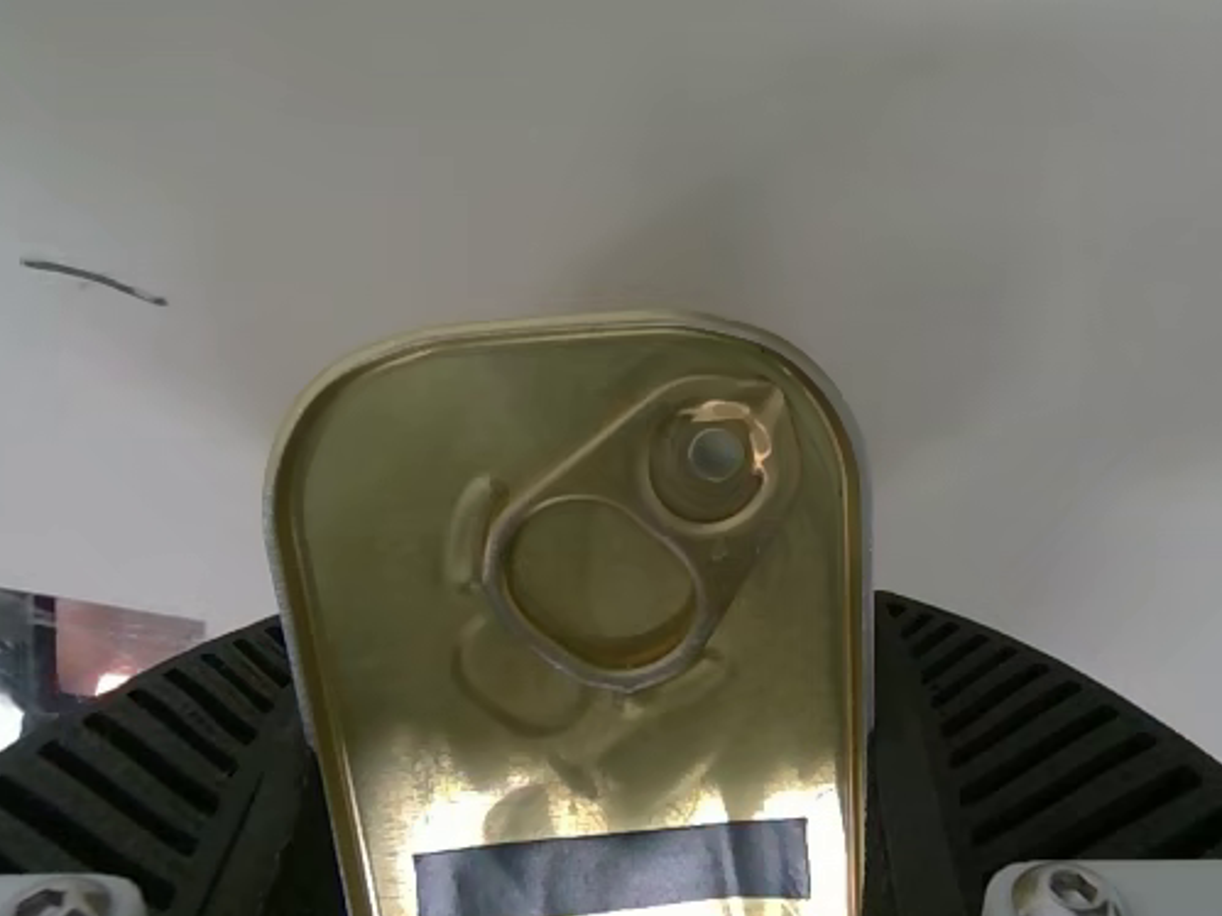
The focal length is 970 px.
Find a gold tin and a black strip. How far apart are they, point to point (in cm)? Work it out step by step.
Gold tin: at (569, 542), depth ≈ 8.9 cm
Black strip: at (503, 885), depth ≈ 9.4 cm
Offset in the image plane ≈ 3.4 cm
Depth offset = 9.4 − 8.9 = 0.5 cm
Straight-line distance = √(offset in the image plane² + depth offset²) = √(3.4² + 0.5²) = 3.4 cm
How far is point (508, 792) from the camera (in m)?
0.09
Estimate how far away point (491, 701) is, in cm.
9.1
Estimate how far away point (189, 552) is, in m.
0.17
